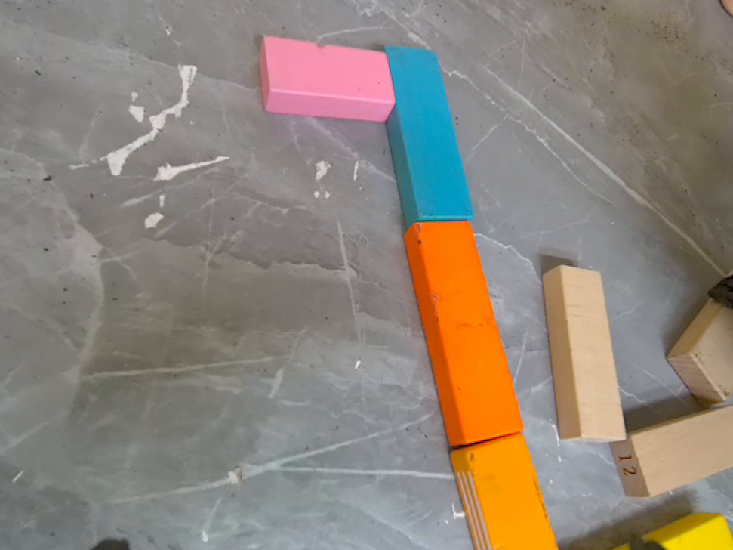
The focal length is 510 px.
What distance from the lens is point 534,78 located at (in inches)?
12.01

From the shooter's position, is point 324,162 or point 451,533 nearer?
point 451,533

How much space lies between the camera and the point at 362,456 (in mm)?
193

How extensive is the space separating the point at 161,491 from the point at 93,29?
6.97 inches

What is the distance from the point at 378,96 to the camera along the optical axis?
0.238m

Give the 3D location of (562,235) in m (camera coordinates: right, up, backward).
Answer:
(0.104, 0.019, -0.269)

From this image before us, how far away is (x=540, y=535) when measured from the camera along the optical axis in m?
0.192

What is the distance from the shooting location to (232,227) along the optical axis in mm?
207

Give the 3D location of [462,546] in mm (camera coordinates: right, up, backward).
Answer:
(37, -98, -194)

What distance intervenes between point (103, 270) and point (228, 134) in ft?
0.247

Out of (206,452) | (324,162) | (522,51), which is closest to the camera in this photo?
(206,452)

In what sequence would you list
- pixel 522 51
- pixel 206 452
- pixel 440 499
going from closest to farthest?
pixel 206 452 < pixel 440 499 < pixel 522 51

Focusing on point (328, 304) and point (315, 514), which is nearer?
point (315, 514)

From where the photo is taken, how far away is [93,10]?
8.60 inches

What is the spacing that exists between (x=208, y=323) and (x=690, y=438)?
222 millimetres

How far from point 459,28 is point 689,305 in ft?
0.650

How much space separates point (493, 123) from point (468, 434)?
6.37 inches

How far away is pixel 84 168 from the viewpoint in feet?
0.637

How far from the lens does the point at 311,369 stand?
0.198 metres

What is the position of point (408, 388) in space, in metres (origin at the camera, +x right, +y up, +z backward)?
(0.017, -0.044, -0.209)

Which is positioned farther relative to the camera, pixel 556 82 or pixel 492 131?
pixel 556 82

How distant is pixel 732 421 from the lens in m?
0.245

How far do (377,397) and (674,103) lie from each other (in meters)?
0.295
